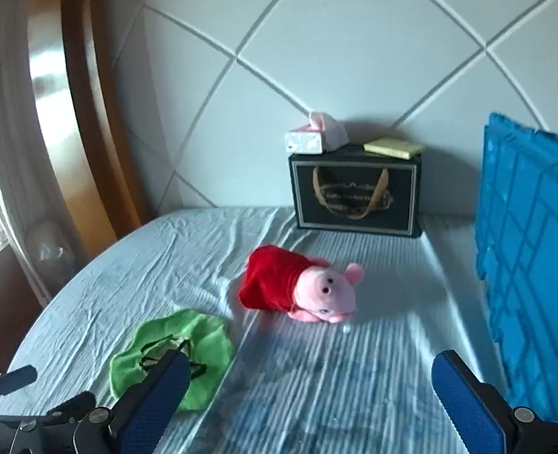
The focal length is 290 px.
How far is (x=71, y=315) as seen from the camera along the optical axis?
1.801 ft

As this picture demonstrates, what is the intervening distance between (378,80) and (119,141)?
761 millimetres

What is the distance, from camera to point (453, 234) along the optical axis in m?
0.571

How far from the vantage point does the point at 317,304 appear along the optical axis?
37.8 cm

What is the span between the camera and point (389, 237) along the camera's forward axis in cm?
60.2

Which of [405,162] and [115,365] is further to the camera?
[405,162]

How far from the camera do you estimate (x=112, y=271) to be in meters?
0.681

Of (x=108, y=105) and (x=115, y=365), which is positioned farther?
(x=108, y=105)

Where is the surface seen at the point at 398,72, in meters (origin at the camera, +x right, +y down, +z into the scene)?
(0.248, -0.351, 0.542)

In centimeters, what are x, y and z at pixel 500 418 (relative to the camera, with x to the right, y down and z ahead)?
(6.0, 5.0, 4.9)

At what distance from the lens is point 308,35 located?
0.571m

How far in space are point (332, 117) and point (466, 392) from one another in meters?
0.614

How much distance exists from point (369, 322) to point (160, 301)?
399 millimetres

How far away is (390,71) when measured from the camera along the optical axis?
54.8 centimetres

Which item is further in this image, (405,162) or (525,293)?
(405,162)

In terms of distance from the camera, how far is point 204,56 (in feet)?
2.214

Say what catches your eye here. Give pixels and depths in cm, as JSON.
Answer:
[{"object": "black gift bag", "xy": [355, 198], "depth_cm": 59.2}, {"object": "red dress", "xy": [273, 281], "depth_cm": 42.6}, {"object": "tissue box", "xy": [312, 136], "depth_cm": 56.6}]

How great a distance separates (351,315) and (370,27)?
1.933 ft
